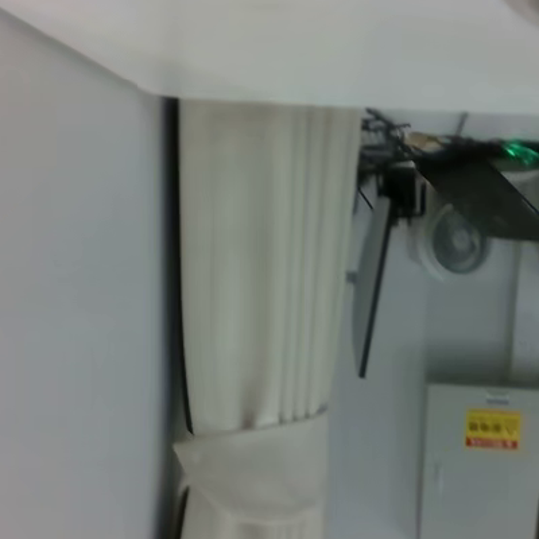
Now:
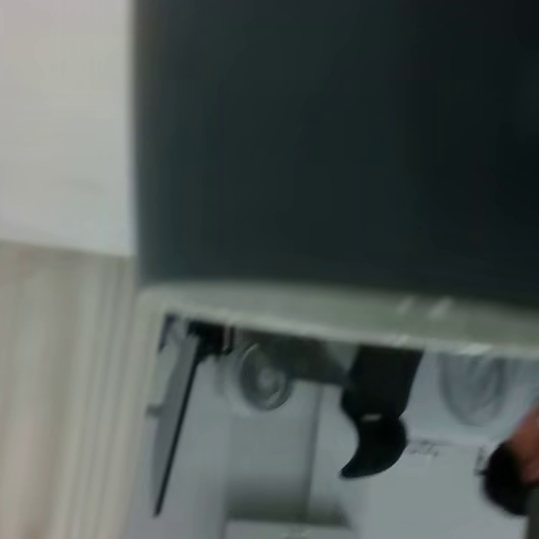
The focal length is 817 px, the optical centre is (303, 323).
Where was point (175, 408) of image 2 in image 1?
[371, 276]
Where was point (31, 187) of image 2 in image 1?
[219, 26]
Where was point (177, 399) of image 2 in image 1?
[372, 264]
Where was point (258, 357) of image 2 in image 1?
[451, 219]
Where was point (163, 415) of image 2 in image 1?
[359, 283]
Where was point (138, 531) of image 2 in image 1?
[342, 396]
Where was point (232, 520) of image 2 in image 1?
[433, 383]
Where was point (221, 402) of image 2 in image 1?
[416, 267]
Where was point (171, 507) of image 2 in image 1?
[373, 371]
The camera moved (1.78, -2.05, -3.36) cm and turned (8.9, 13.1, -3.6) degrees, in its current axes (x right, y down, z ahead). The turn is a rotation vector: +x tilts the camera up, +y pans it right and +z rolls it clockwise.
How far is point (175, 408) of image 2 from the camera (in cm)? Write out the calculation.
In image 1: (371, 276)
Lens distortion: small
With the camera's turn undone = (371, 276) rotated by (-8.9, -13.1, 3.6) degrees = (182, 402)
Disparity in x = 182 − 175 = 7 px, too small to triangulate
Depth ≈ 174.6 cm
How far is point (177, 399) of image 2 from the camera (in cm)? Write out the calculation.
In image 1: (372, 264)
Lens distortion: small
With the camera's turn undone = (372, 264) rotated by (-8.9, -13.1, 3.6) degrees = (184, 390)
Disparity in y = 390 − 399 = -9 px, too small to triangulate
Depth ≈ 175.8 cm
